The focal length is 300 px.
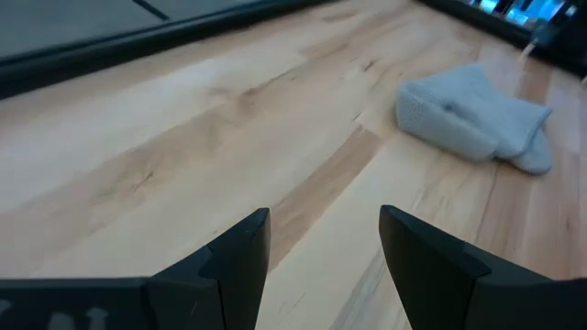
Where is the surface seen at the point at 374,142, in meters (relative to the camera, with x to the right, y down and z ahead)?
(0.072, -0.023, 0.272)

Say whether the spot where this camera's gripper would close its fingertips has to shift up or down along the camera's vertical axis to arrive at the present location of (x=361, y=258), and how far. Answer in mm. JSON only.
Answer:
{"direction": "down", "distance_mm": 39}

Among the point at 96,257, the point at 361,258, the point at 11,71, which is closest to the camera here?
the point at 96,257

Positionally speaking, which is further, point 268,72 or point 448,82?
point 448,82

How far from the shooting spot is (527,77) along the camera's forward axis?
0.46m

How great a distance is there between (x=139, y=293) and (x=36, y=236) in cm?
17.3

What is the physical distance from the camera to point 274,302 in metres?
0.16

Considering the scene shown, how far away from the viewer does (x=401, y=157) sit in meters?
0.27

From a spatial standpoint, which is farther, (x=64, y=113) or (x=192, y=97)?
(x=192, y=97)

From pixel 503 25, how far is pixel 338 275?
0.63 metres

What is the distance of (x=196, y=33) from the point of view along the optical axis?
1.056ft

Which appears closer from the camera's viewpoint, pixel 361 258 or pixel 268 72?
pixel 361 258

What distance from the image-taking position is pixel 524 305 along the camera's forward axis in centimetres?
4.6

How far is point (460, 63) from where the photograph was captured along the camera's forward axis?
0.44 m

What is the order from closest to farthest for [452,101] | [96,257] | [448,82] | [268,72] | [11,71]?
1. [96,257]
2. [11,71]
3. [452,101]
4. [268,72]
5. [448,82]

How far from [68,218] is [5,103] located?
11.7 centimetres

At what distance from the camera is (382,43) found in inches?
16.74

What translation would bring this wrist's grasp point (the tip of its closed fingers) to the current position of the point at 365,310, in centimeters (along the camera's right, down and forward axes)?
(3.0, 6.3, 6.0)

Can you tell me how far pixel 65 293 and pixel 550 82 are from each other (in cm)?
63.2

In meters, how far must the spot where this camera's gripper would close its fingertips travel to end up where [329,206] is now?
0.10

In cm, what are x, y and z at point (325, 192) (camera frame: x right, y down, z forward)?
(2.1, 1.9, 22.1)

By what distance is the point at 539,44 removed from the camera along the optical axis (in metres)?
0.52

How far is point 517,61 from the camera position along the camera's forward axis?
498 millimetres

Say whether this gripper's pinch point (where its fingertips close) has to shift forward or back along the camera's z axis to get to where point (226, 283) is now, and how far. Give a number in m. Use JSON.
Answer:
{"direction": "back", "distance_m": 0.049}

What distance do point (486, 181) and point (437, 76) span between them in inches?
5.65

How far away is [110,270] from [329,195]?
5.61 inches

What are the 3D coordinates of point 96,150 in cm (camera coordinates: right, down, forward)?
(-13.6, -1.2, 20.1)
